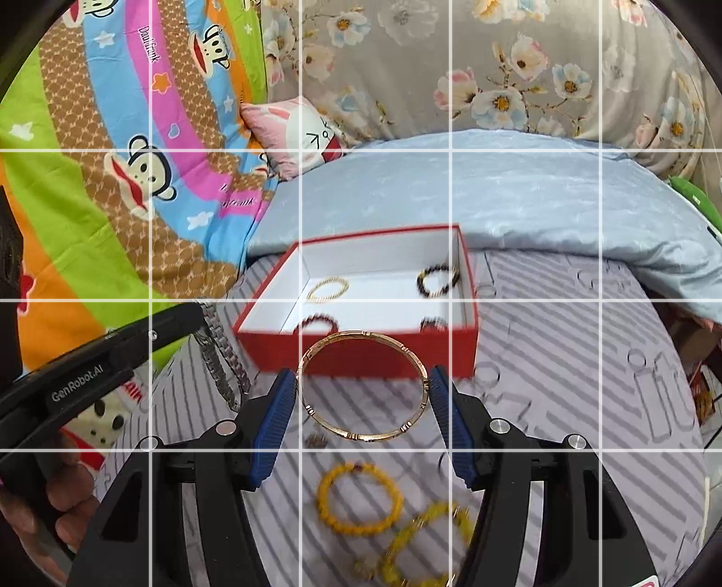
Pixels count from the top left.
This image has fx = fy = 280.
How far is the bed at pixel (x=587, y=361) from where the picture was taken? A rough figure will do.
20 cm
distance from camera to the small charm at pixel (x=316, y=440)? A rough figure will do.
21 cm
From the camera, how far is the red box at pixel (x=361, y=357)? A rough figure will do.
24 cm
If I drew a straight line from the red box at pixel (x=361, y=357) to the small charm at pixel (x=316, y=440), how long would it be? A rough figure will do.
8 cm
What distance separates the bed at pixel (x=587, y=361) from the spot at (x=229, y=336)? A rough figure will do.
43 cm
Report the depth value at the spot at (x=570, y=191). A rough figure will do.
43 cm
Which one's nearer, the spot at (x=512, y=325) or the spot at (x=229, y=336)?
the spot at (x=512, y=325)
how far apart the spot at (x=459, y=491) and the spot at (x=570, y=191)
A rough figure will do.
59 cm
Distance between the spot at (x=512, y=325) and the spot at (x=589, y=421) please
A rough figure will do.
13 cm
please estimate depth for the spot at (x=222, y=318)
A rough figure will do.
39 cm
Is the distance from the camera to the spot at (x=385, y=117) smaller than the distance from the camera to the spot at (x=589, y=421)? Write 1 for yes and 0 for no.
0
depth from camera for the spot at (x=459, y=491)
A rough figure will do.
16 cm
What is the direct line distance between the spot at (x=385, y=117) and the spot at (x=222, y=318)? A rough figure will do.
100 cm
